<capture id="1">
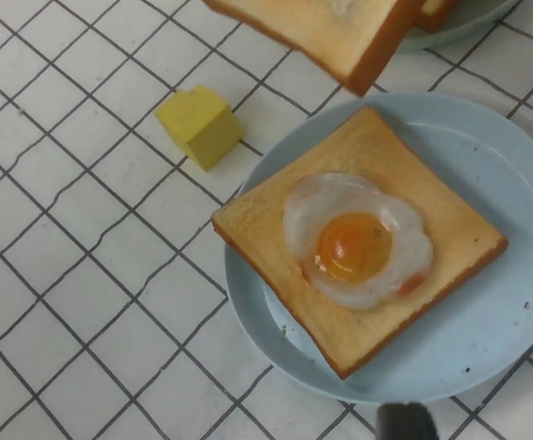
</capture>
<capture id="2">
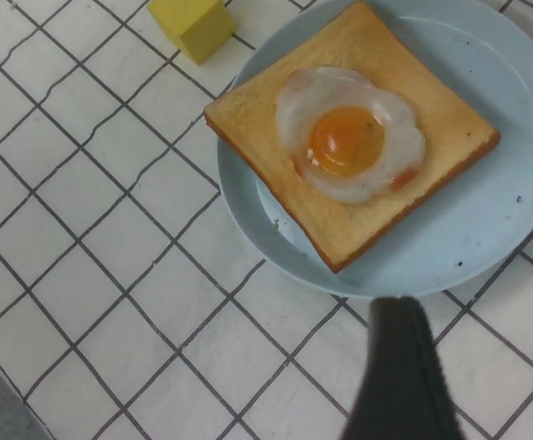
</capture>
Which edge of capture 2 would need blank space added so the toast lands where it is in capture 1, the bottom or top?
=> Top
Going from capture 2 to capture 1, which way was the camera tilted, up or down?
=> Up
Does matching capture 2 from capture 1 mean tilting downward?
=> Yes
